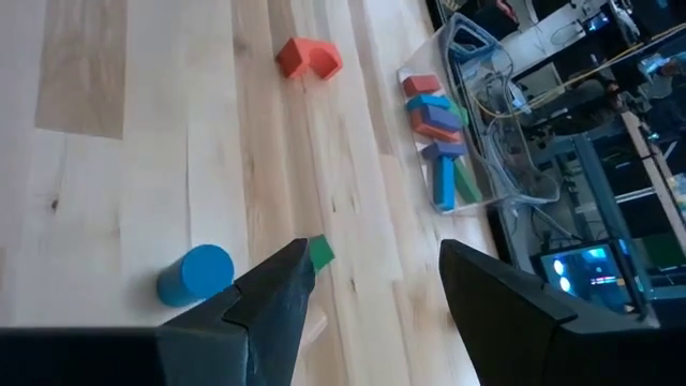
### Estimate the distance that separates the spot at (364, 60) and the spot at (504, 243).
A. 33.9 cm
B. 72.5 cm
A

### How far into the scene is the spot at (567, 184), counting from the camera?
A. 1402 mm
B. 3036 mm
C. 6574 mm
B

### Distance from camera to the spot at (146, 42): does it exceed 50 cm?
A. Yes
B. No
B

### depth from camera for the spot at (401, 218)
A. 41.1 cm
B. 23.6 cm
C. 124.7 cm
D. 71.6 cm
A

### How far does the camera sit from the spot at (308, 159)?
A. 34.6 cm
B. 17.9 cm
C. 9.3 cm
A

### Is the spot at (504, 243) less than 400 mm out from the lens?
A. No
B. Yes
A

